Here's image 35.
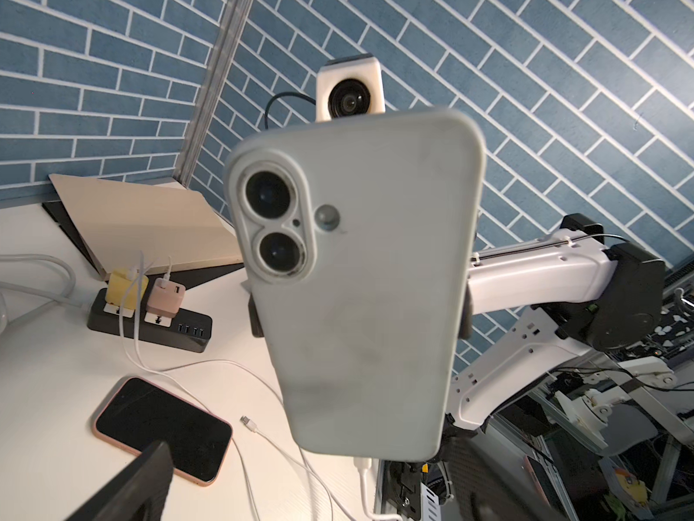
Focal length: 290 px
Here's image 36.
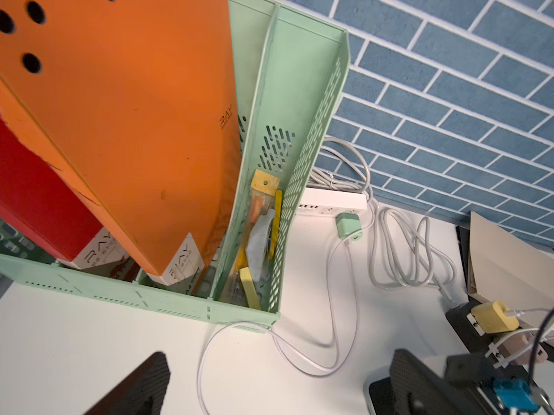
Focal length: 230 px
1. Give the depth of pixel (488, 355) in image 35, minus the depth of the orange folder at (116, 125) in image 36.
10.5 in
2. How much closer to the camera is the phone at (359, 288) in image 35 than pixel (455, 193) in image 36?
17.2 in
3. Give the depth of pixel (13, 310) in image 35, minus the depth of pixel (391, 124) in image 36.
-5.7 in
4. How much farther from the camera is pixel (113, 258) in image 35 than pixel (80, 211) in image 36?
7.2 in
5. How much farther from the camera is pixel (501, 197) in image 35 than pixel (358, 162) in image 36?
5.4 in
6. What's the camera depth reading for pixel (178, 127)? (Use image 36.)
9.1 in
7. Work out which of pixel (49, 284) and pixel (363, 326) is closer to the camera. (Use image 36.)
pixel (49, 284)
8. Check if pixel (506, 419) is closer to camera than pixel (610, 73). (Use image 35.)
no
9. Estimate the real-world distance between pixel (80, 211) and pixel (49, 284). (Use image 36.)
5.2 in
